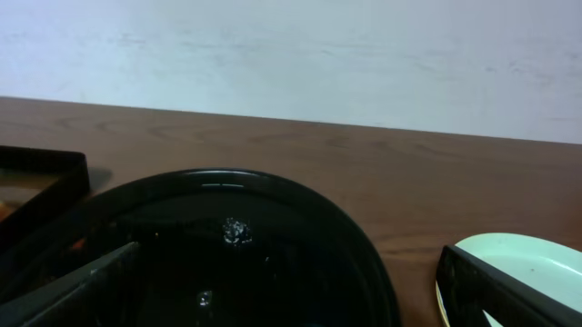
Query: Estimate the real-world distance between the surface at (60, 48) and the surface at (351, 145). No need to be exact.
Result: 625 millimetres.
Query: In this image, is the pale wall at (291, 54) over 300 millimetres away from the camera?
Result: Yes.
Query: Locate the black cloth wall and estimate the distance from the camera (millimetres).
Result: Black cloth wall not found.
